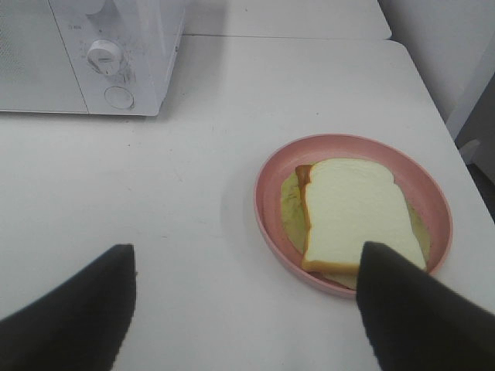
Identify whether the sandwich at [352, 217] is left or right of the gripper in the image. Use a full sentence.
Compared with the jaws, the sandwich at [352, 217] is off to the right.
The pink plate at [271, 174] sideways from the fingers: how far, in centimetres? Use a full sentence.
The side offset from the fingertips to the pink plate at [271, 174] works out to 3.3 centimeters to the right.
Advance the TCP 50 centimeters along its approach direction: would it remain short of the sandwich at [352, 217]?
Nope.
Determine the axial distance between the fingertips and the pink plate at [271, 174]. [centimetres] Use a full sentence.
In the gripper's forward direction, the gap from the tips to the pink plate at [271, 174] measures 30.1 centimeters.
